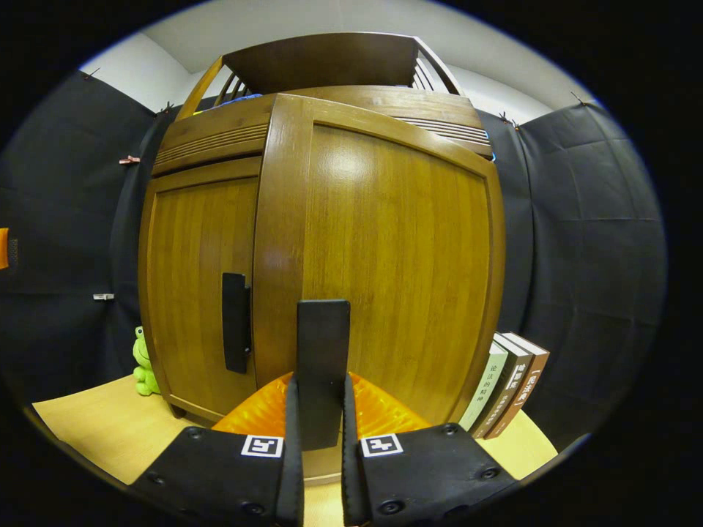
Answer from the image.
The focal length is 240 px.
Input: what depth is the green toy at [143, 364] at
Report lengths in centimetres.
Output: 36.9 cm
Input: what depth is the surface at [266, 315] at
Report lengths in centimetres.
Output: 14.6 cm
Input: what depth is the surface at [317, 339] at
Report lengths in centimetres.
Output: 12.2 cm
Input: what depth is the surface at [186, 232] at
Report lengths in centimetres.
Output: 28.1 cm
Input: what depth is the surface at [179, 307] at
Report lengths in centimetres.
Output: 28.4 cm
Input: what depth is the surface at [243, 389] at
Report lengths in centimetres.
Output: 28.6 cm
